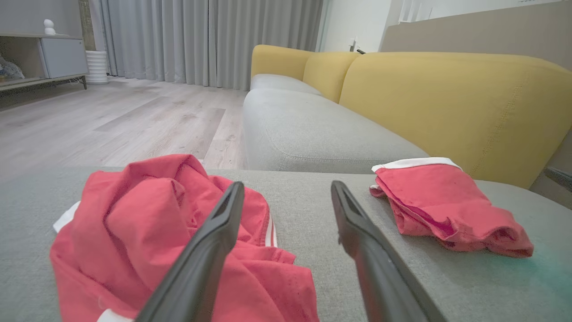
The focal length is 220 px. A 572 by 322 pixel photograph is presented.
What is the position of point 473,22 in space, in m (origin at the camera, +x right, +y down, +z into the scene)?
(0.866, -0.688, 0.959)

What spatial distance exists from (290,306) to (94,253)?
13.8 centimetres

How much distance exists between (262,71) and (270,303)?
2.820 m

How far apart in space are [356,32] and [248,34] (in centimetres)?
173.0

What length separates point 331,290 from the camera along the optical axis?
0.604 ft

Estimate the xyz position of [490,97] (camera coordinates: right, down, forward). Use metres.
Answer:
(0.575, -0.207, 0.592)

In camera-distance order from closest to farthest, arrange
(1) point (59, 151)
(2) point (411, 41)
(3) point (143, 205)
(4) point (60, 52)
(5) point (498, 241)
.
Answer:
1. (3) point (143, 205)
2. (5) point (498, 241)
3. (1) point (59, 151)
4. (2) point (411, 41)
5. (4) point (60, 52)

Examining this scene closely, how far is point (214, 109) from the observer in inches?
83.23

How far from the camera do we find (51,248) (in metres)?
0.166

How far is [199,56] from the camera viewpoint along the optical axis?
3101 millimetres

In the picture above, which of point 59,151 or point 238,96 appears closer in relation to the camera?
point 59,151

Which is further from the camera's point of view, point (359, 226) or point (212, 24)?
point (212, 24)

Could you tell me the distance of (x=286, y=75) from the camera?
2612mm

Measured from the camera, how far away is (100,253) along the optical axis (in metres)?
0.142

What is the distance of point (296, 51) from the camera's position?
254.5cm

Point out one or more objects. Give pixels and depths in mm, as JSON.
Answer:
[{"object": "yellow backrest", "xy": [447, 98], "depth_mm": 724}, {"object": "wooden floor", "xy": [134, 120], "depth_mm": 1531}]

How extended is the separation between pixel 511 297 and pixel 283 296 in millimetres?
230

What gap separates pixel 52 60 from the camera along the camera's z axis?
5.519 ft
